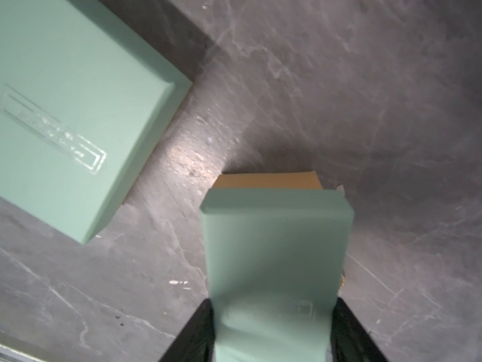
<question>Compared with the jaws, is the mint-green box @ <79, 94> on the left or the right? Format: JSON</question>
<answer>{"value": "left"}</answer>
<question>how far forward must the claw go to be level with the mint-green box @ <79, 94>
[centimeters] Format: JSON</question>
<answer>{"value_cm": 1.4}</answer>
